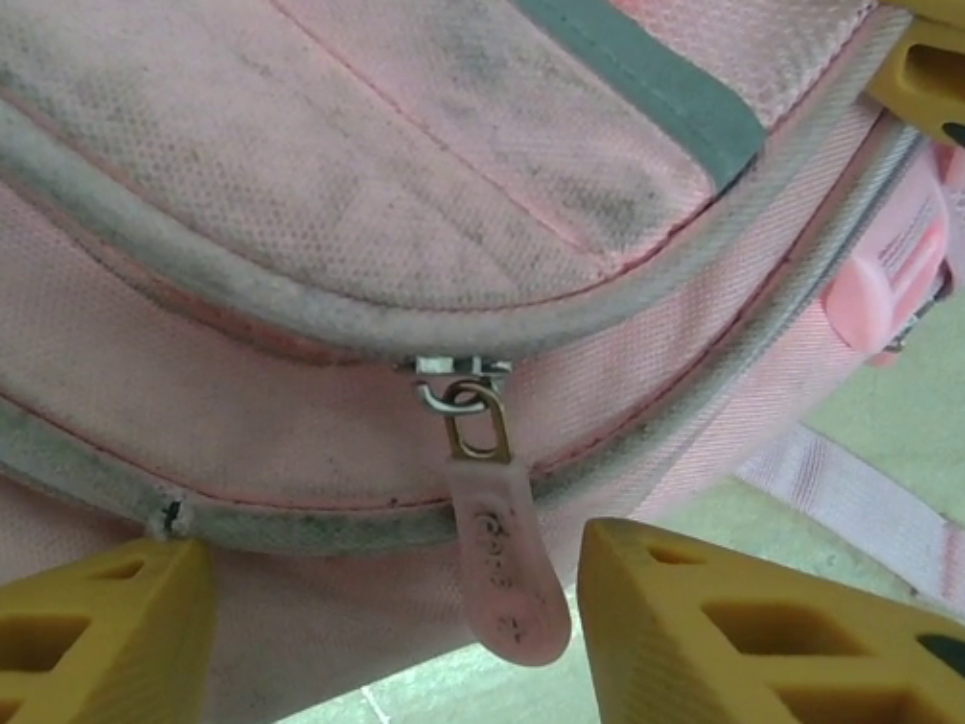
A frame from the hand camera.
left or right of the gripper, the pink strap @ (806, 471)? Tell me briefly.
I'm going with right.

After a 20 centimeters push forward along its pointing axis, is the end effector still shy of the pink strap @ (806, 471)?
nope

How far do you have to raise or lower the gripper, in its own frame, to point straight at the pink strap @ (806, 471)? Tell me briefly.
Go 7.9 centimeters down.

